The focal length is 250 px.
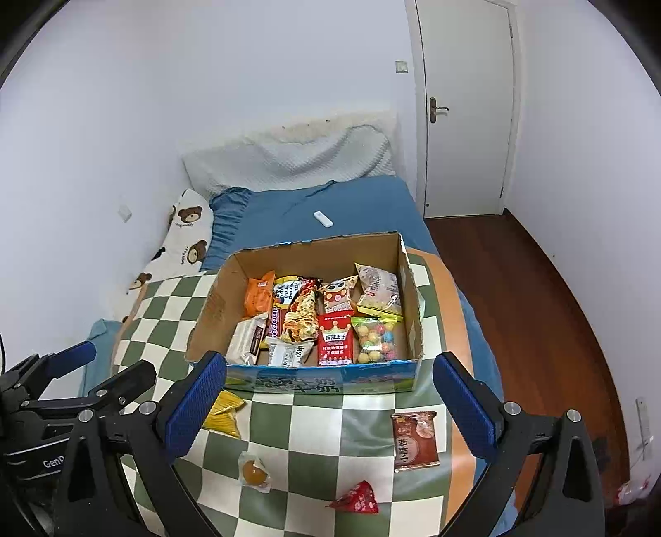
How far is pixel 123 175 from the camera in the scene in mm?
980

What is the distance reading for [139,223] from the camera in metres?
1.149

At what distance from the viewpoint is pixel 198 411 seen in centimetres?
7.8

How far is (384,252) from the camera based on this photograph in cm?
47.3

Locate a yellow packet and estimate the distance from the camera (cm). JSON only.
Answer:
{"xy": [225, 417], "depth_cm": 35.7}

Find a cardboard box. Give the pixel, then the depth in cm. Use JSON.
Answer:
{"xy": [209, 314], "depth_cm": 41.5}

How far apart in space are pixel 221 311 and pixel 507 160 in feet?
7.513

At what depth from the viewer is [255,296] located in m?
0.484

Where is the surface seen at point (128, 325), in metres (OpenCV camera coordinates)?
(-0.585, 0.133, 0.564)

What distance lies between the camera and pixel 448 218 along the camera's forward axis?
2.008 m

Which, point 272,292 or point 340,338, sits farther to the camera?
point 272,292

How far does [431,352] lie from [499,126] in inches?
79.31

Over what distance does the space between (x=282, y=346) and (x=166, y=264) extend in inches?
45.77

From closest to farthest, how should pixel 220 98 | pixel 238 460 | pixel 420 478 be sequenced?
pixel 420 478 → pixel 238 460 → pixel 220 98

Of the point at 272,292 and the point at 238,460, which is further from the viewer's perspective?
the point at 272,292

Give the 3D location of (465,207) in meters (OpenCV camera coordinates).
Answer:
(1.195, -0.634, 1.966)

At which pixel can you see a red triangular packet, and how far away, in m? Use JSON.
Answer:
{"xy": [357, 498], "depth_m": 0.243}

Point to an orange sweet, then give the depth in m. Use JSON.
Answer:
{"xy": [254, 473], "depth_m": 0.300}

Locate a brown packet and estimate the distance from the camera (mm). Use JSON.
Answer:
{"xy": [414, 441], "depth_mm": 296}

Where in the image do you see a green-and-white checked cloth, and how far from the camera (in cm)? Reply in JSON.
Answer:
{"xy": [314, 426], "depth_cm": 33.9}

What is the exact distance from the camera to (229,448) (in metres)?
0.337

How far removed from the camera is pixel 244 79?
1.209 m

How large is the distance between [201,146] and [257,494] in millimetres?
1974
